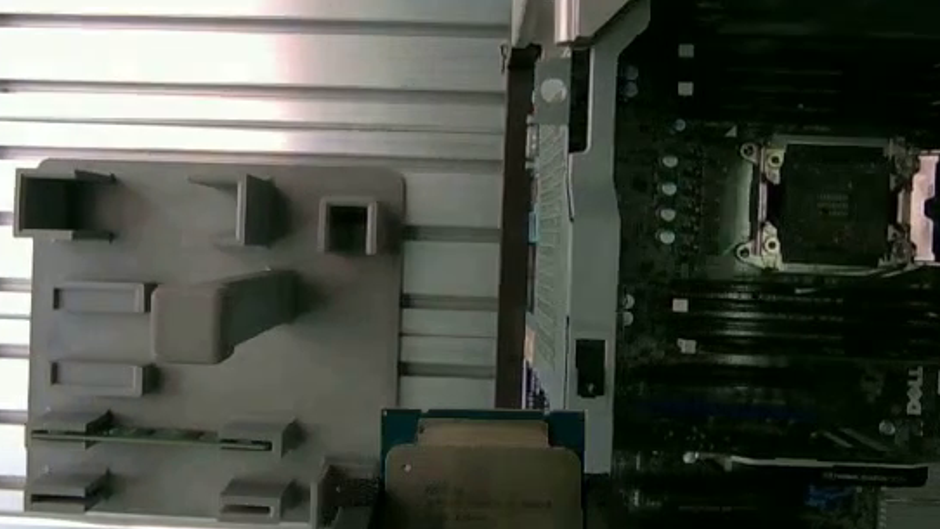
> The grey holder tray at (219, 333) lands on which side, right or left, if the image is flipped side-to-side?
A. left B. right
B
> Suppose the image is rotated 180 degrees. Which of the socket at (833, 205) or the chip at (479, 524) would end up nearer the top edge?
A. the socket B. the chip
B
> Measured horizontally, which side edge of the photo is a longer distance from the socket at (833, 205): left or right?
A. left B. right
A
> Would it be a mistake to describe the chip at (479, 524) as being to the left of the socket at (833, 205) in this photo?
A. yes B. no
B
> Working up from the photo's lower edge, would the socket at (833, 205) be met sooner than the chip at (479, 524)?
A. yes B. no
B
